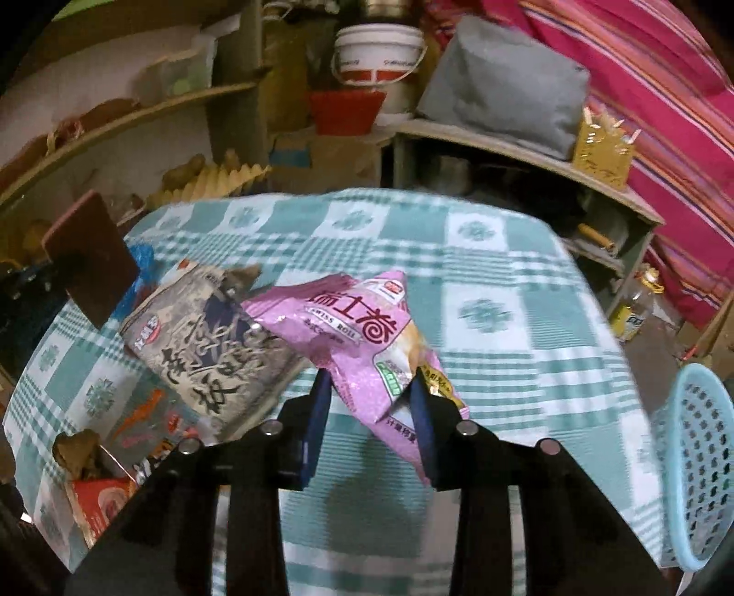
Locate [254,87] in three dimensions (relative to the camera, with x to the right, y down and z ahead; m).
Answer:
(-0.300, -0.563, 0.553)

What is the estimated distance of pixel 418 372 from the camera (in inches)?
4.14

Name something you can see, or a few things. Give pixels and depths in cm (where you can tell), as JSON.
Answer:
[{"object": "green checked tablecloth", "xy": [496, 294], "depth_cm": 25.5}, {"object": "grey-brown snack bag", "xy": [216, 344], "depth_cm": 16.3}, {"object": "light blue basket", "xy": [689, 473]}, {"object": "pink snack wrapper", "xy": [363, 330], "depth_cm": 10.6}]

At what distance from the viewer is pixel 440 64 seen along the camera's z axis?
0.610 meters

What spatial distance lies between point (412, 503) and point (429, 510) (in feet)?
0.036

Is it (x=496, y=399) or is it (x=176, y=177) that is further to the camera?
(x=176, y=177)

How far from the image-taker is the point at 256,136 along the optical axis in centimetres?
65.5

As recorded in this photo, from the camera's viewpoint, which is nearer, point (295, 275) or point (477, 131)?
point (295, 275)

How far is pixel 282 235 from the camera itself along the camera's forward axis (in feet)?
1.079

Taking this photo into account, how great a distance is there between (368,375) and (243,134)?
2.742ft

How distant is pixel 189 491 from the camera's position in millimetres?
45

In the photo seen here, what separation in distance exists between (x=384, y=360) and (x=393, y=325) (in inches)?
0.57

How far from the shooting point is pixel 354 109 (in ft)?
2.022

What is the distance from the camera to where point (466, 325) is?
22.6 centimetres

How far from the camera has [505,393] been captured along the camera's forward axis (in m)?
0.177

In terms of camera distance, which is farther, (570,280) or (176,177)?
(176,177)

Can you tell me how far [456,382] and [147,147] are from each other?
3.012 ft

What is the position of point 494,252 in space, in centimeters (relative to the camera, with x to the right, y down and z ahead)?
(15.0, -5.4, 30.8)
